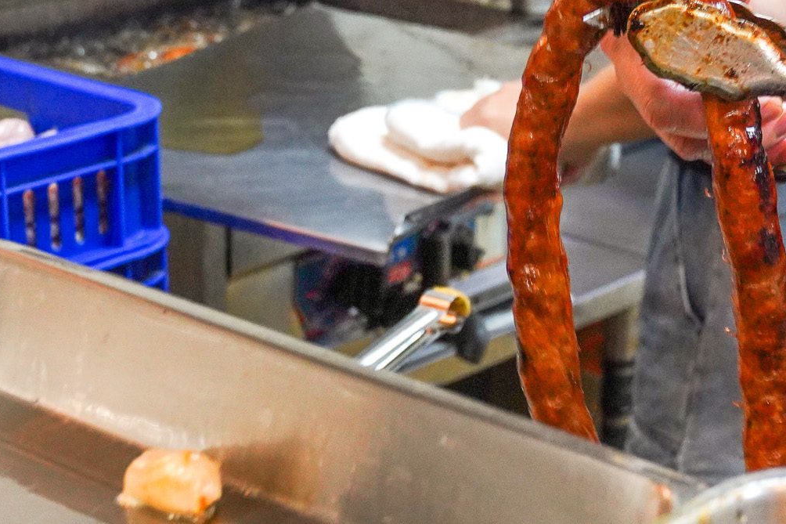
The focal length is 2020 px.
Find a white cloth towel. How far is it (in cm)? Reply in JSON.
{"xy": [424, 141], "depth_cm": 153.5}
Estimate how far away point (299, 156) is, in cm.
158.6
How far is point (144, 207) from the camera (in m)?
1.319
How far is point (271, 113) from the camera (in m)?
1.679
